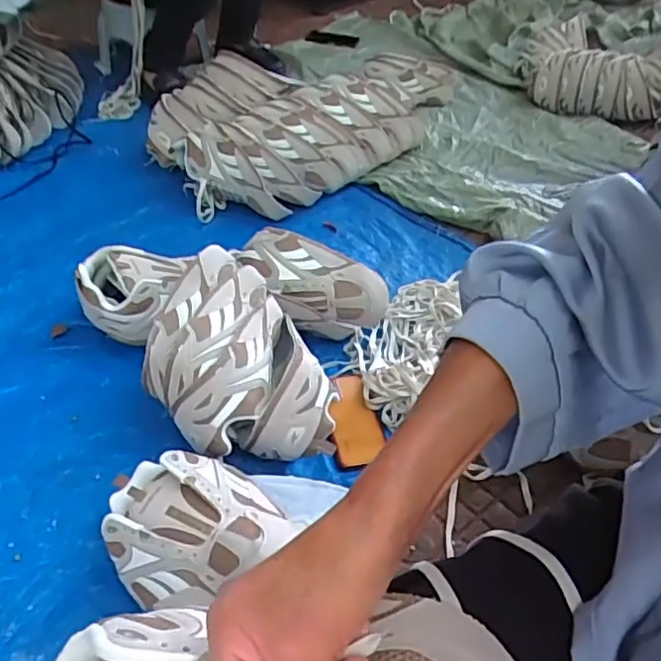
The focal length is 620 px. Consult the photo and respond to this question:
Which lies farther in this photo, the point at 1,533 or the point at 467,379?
the point at 1,533

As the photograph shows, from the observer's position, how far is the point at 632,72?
166.9 centimetres

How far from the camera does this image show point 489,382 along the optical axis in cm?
30.3

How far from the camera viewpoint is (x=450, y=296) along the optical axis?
105.5 cm

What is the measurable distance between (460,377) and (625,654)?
16.3cm

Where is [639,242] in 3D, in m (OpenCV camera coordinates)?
(0.151, -0.043, 0.300)

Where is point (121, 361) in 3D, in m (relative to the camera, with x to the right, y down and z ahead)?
(-0.330, 0.049, 0.971)

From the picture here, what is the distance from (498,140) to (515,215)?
402mm

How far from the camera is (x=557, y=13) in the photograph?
2187mm

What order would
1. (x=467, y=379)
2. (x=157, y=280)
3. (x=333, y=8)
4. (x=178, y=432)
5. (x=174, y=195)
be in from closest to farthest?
(x=467, y=379)
(x=178, y=432)
(x=157, y=280)
(x=174, y=195)
(x=333, y=8)

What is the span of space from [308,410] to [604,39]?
6.533ft

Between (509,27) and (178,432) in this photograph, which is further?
(509,27)

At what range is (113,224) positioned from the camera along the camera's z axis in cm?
121.4

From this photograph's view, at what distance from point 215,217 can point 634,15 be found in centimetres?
192.2

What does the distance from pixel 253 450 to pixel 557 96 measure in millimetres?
1380

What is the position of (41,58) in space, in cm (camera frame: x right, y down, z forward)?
(-70.5, -66.1, 149.8)

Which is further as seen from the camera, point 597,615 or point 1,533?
point 1,533

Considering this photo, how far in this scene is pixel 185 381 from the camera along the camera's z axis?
764mm

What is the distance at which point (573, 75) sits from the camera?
1667 mm

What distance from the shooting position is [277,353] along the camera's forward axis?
0.901 meters

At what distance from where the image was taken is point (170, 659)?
0.904 ft

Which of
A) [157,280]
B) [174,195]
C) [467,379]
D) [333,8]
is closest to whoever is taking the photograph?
[467,379]

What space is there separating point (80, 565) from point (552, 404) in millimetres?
598
